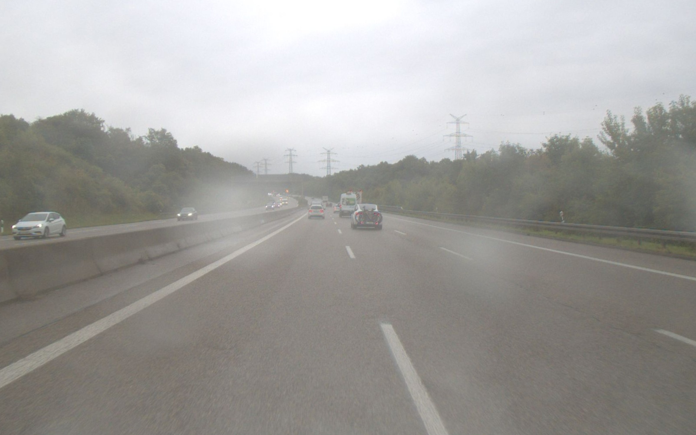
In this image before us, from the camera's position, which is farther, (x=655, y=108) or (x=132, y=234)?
(x=655, y=108)

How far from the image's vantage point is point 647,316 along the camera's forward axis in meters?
10.3

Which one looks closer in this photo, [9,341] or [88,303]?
[9,341]

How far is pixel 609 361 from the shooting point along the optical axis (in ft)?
23.6

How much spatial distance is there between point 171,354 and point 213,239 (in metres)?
22.6

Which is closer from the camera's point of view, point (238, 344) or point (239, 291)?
point (238, 344)

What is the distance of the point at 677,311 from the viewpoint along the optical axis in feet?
35.4

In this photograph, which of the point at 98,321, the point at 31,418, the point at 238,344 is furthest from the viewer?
the point at 98,321

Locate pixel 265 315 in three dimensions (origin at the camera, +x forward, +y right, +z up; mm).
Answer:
(9776, -1145, -1303)

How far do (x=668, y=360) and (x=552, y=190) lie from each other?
42.6 meters

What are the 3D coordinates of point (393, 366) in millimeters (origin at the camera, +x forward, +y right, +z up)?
(6827, 438, -1375)

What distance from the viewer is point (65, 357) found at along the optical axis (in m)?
7.01

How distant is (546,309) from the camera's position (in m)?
10.8

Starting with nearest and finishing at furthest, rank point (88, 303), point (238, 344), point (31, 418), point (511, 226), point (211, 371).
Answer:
point (31, 418)
point (211, 371)
point (238, 344)
point (88, 303)
point (511, 226)

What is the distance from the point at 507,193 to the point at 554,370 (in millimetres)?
57092

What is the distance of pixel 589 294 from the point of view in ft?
41.6

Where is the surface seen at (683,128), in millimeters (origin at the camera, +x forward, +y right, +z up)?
(34582, 16383, 4169)

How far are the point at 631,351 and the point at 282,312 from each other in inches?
184

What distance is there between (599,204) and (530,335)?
33.0 metres

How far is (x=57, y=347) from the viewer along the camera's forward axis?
7.56 metres

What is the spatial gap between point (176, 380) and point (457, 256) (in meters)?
16.8

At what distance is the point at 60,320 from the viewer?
9421 mm

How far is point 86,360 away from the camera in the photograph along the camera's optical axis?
7.03 metres
